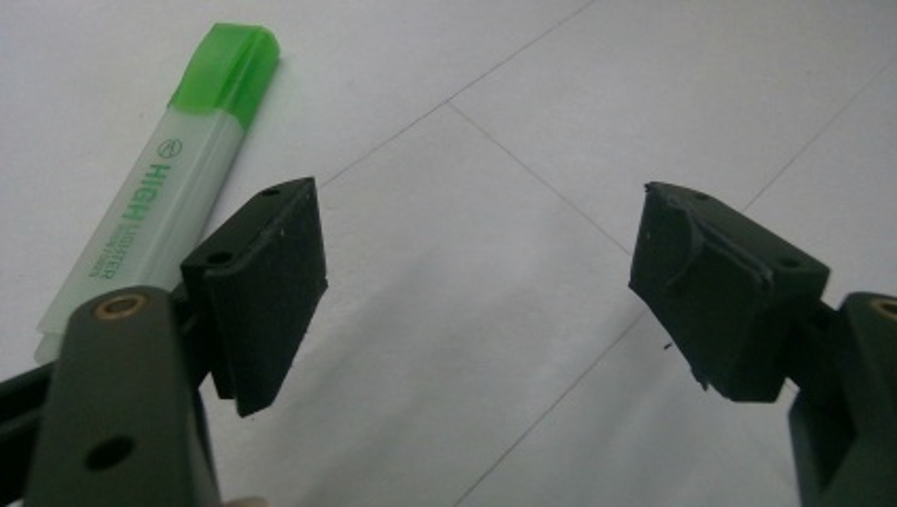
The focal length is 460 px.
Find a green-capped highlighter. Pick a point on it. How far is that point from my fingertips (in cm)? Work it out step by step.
Where the fingertips would meet: pixel (468, 233), depth ~ 10.8 cm
Green-capped highlighter: pixel (144, 237), depth ~ 12.2 cm
Forward = object depth - fingertip depth = 12.2 - 10.8 = 1.4 cm
Right of the fingertips ~ -8.6 cm
Down from the fingertips ~ 0.0 cm
Distance = sqrt(forward**2 + right**2 + down**2) = sqrt(1.4**2 + (-8.6)**2 + 0.0**2) = 8.7 cm
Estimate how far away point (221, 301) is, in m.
0.070
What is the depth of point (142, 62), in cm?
17.1
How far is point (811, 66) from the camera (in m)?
0.158
